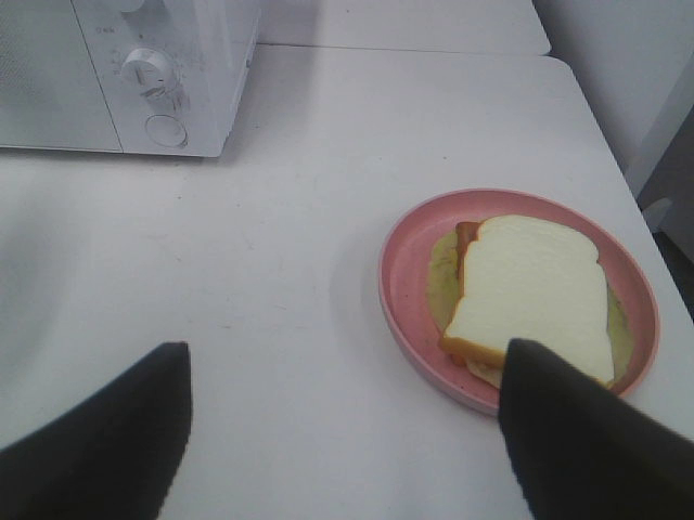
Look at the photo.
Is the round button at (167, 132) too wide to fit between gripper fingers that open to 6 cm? no
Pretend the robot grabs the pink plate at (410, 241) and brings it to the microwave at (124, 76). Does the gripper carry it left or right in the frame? left
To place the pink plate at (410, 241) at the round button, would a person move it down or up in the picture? up
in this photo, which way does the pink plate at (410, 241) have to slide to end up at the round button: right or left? left
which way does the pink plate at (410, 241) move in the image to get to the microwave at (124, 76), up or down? up
